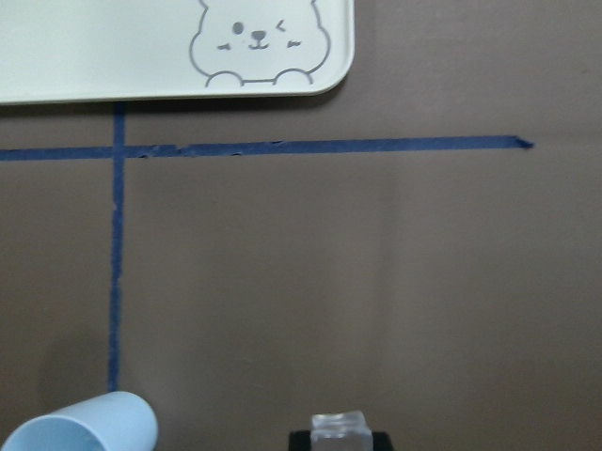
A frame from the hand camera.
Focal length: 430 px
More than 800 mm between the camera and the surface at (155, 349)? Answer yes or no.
no

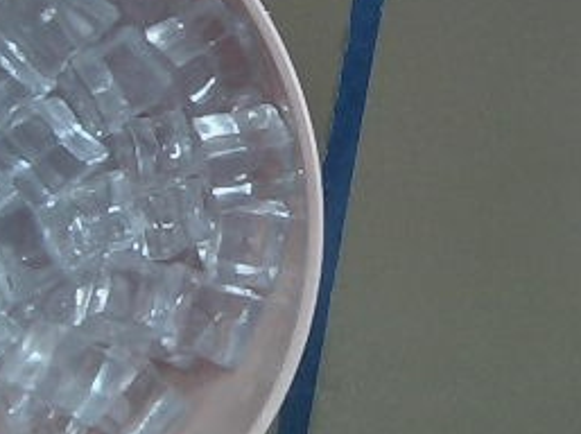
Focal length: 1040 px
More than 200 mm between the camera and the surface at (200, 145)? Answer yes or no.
yes

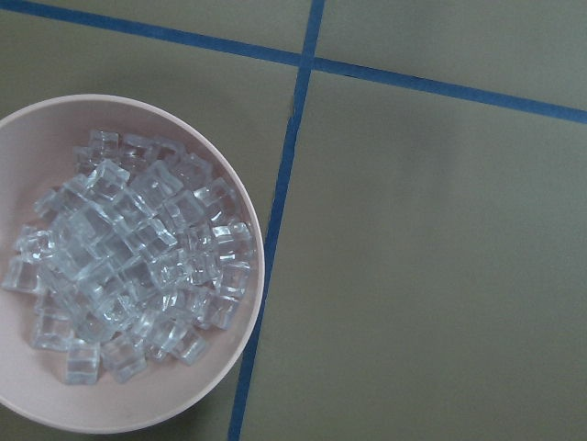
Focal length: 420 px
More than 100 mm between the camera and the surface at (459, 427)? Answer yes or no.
yes

